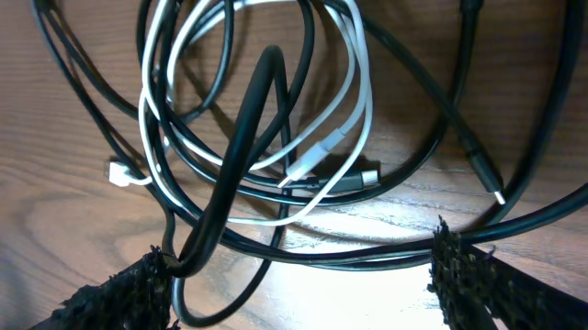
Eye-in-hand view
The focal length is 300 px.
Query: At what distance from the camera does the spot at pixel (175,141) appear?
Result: It's 155 mm away.
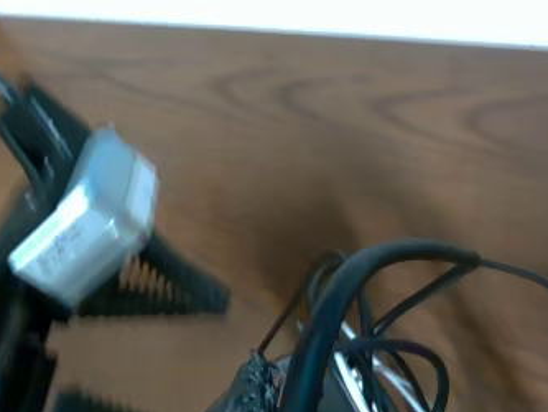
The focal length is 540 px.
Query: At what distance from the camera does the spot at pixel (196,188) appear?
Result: It's 556 mm away.
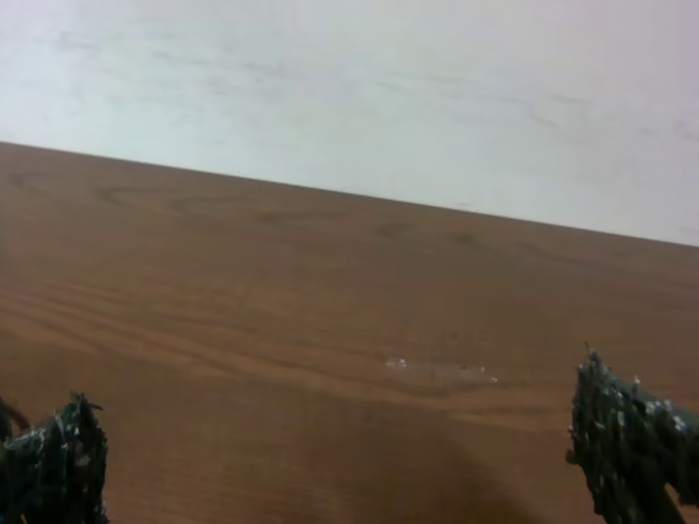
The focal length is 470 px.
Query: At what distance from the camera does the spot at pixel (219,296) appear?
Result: It's 401 mm away.
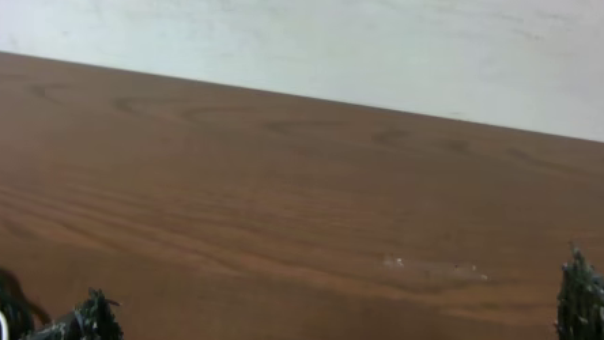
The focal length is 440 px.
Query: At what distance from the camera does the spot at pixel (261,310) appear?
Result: It's 306 mm away.
